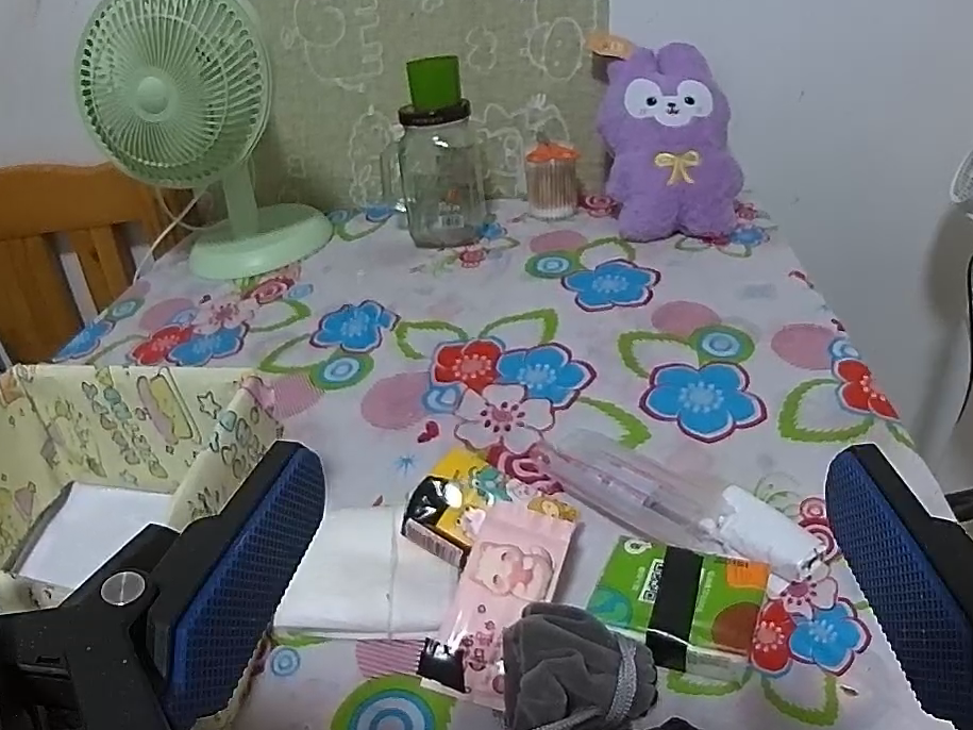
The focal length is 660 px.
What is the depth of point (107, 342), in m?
0.509
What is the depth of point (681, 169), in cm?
62.4
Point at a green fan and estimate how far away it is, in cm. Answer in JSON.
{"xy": [173, 65], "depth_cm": 48.3}
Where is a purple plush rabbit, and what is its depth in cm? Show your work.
Location: (675, 176)
Edges: (612, 151), (726, 135)
Size in the image = √((726 - 612)² + (151 - 135)²) = 115 px
Actual size ≈ 11.9 cm
Depth = focal length × actual size / size in the image = 660 × 11.9 / 115 = 68.3 cm
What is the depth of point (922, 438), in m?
0.954
